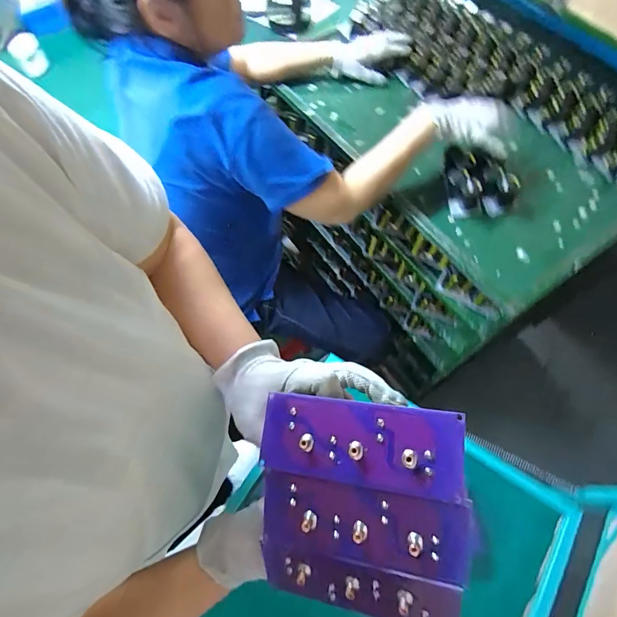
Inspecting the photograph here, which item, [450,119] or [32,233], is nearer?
[32,233]

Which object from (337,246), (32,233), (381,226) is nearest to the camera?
(32,233)

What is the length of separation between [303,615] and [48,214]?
943 mm

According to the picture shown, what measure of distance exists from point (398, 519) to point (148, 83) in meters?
0.686

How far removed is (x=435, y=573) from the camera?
238mm

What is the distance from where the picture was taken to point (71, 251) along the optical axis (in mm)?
218

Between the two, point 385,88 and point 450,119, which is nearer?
point 450,119

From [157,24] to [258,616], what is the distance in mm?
1132

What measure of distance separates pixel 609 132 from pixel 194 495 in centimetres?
99.6

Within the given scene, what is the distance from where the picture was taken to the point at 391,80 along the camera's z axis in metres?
0.887

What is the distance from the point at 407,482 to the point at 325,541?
73mm

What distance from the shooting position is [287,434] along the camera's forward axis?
0.894ft

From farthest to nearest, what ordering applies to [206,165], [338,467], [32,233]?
[206,165]
[338,467]
[32,233]

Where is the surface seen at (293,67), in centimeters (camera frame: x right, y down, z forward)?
(-3.5, -57.2, 89.6)

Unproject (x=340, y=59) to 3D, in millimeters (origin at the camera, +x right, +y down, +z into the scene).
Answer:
(74, -572, 869)

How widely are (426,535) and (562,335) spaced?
1.560m

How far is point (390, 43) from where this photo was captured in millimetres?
873

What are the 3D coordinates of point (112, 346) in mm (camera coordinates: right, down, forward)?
(-119, 23, 230)

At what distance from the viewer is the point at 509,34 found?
880 millimetres

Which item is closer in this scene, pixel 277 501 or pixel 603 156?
pixel 277 501

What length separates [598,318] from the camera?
4.540ft

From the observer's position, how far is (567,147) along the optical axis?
79.7cm

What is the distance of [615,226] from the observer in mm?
693
